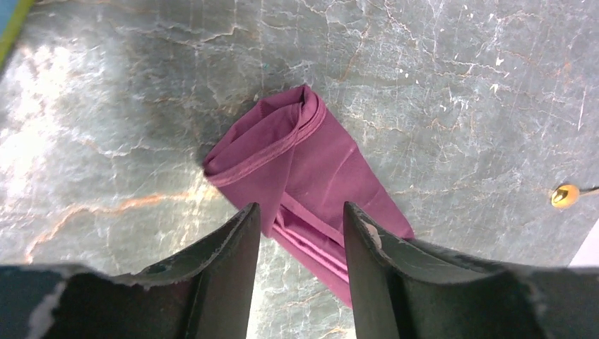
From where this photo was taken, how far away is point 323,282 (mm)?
250 mm
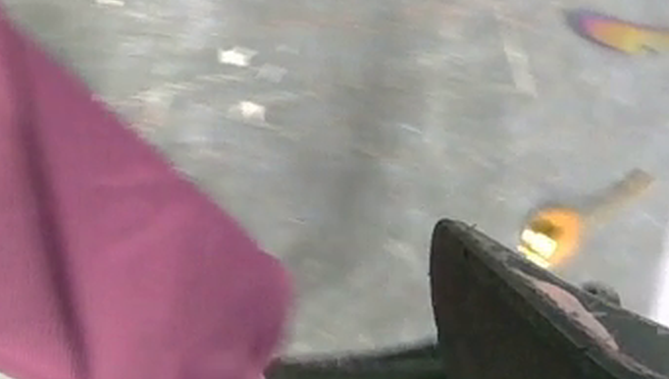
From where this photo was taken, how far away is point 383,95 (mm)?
414 mm
